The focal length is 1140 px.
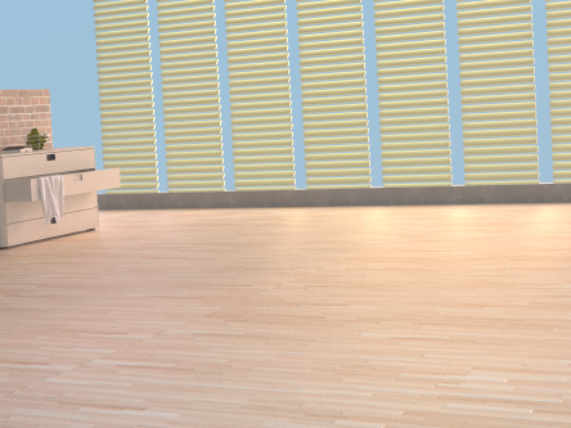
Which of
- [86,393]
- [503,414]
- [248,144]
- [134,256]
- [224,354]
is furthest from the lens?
[248,144]

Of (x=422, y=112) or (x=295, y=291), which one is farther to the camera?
(x=422, y=112)

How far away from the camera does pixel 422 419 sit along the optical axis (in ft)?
9.55

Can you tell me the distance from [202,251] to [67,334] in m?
2.46

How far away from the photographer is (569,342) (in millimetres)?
3761

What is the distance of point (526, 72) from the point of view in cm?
862

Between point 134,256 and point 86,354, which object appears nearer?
point 86,354

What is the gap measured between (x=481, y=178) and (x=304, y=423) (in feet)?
20.2

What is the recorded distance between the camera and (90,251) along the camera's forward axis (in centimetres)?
689

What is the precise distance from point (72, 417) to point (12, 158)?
4.48 meters

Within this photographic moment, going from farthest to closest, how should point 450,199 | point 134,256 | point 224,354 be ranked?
point 450,199
point 134,256
point 224,354

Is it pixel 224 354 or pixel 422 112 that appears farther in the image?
pixel 422 112

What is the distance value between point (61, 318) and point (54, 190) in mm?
2891

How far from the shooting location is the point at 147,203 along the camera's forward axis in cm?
992

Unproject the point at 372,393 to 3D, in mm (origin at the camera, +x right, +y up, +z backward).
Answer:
(232, -489, -3181)

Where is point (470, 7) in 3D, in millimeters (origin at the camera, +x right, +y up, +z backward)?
(1368, 1552, -8727)

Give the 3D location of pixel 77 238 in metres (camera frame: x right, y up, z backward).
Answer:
(-1.41, -0.17, -7.69)

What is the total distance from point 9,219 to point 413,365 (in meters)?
4.31

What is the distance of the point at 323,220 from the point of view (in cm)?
812

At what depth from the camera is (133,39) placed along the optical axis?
9841 mm

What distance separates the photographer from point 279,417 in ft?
9.75

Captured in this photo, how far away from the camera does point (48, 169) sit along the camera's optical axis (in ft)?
25.0

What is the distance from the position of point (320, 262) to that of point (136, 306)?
4.54 feet
